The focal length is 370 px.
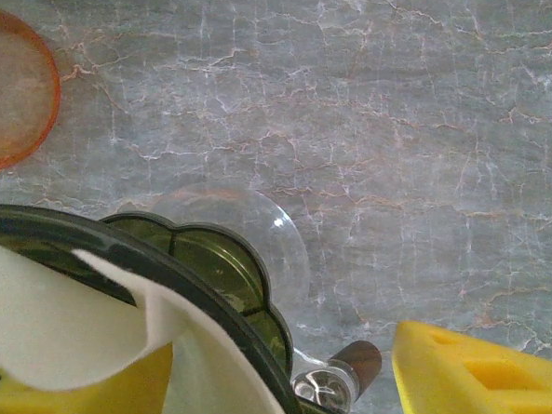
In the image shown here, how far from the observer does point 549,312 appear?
239 mm

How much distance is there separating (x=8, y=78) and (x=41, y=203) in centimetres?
8.6

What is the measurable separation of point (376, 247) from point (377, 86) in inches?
4.18

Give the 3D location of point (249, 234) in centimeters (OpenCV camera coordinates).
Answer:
(-1.8, 1.9, 24.3)

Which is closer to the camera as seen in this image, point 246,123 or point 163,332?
point 163,332

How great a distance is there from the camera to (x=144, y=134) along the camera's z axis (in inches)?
9.55

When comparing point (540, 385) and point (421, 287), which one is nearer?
point (540, 385)

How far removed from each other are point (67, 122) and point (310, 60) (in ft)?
0.550

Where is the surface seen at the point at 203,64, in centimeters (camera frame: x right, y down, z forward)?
(-4.8, -9.4, 23.9)

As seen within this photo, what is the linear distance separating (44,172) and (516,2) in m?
0.333

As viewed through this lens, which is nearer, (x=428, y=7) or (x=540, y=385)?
(x=540, y=385)

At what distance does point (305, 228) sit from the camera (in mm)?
242

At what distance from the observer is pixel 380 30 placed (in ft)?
0.769

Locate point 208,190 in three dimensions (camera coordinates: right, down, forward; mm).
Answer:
(-45, -11, 243)

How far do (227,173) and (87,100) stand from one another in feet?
0.350

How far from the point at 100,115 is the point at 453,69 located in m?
0.236

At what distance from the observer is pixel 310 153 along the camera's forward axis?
24.0cm

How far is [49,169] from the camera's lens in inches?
9.67

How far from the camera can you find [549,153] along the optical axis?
23.4 centimetres

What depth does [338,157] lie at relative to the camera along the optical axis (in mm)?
239

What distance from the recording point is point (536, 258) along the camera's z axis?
23.8cm
